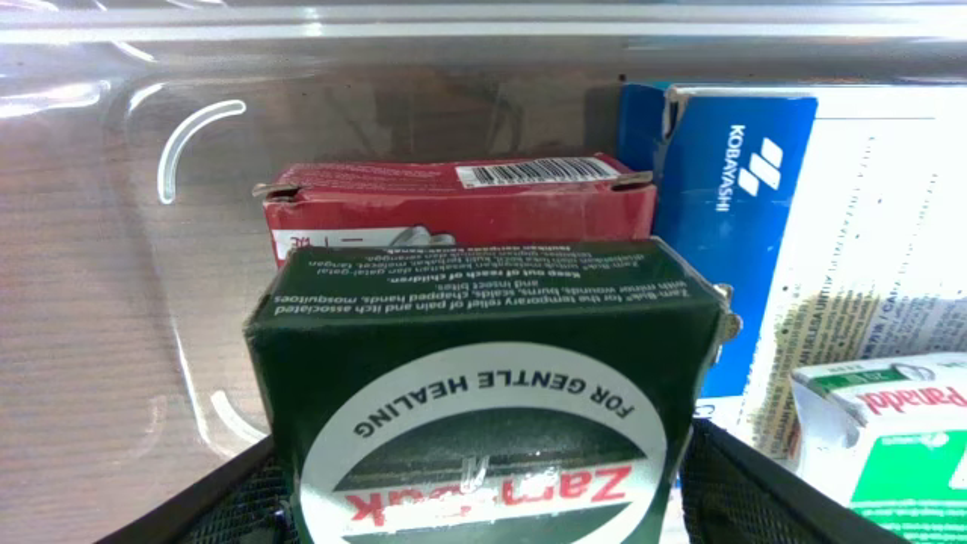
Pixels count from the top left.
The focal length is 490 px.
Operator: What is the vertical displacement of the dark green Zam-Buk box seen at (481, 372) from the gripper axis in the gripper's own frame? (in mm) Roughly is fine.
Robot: 32 mm up.
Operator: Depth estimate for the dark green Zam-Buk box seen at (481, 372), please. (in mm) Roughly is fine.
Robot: 65 mm.
